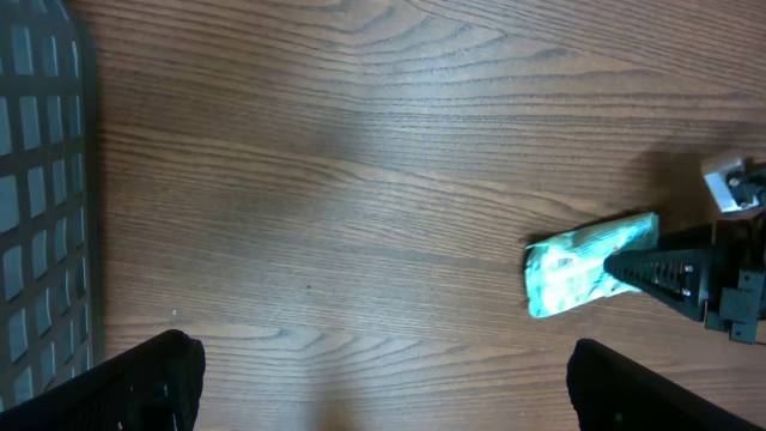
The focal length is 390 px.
In this image, the dark grid basket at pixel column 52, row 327 sits on the gripper's left.
With respect to the fingers, the teal packet is located on the right.
